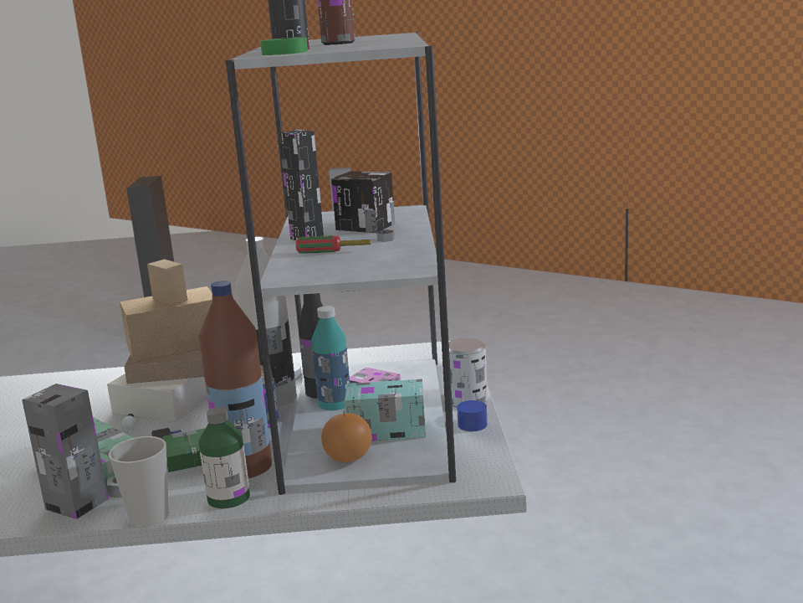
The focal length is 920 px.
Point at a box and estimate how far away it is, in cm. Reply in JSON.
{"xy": [301, 183], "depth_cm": 150.4}
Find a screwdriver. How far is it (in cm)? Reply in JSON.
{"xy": [324, 244], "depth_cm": 145.4}
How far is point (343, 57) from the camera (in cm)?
120.9
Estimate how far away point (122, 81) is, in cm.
606.3
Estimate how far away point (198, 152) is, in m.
5.847
